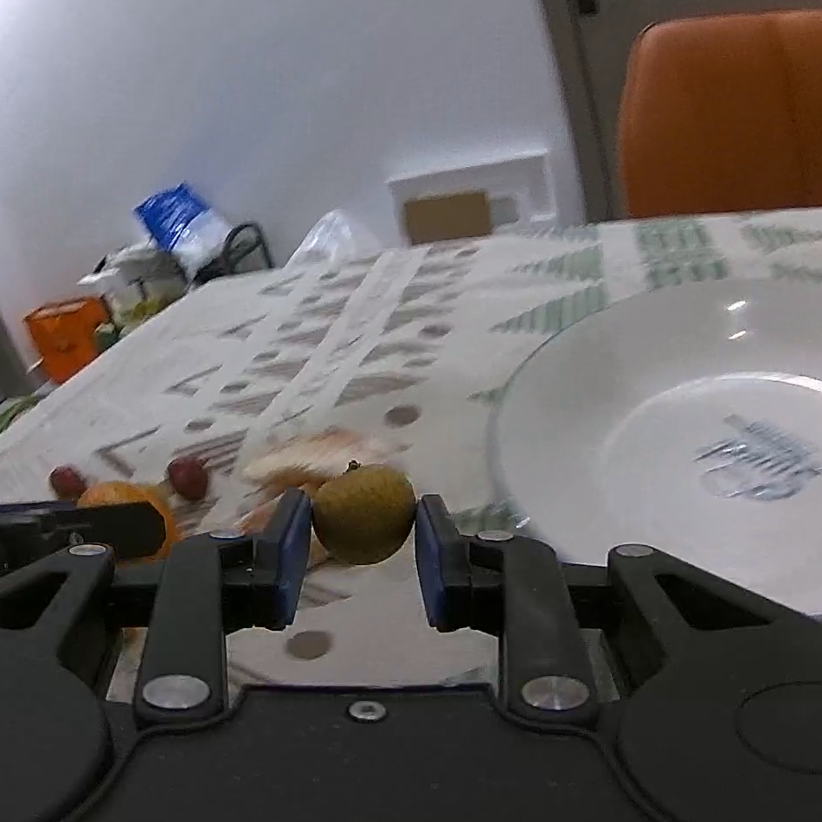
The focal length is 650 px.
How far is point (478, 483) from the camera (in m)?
0.27
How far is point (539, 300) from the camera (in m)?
0.41
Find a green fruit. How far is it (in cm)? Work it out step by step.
Position in the image: (365, 512)
Opposite edges: (362, 564), (365, 465)
Apparent size = sqrt((365 - 362)^2 + (564 - 465)^2) = 99 px
Real size: about 2.1 cm
Distance = focal length * real size / apparent size = 650 * 2.1 / 99 = 13.8 cm
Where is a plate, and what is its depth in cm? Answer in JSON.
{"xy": [807, 442], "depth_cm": 22.0}
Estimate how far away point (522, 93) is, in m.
1.57
